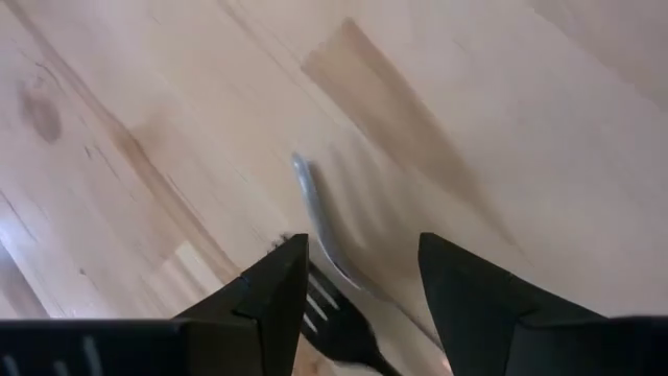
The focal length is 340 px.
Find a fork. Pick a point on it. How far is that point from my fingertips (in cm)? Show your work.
Where the fingertips would meet: at (367, 249), depth ≈ 11.0 cm
Fork: at (337, 330), depth ≈ 14.4 cm
Forward = object depth - fingertip depth = 14.4 - 11.0 = 3.4 cm
Right of the fingertips ≈ -0.9 cm
Down from the fingertips ≈ 4.0 cm
Straight-line distance = √(forward² + right² + down²) = √(3.4² + (-0.9)² + 4.0²) = 5.3 cm
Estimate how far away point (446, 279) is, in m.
0.09
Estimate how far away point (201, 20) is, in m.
0.17
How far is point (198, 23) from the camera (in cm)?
16.5
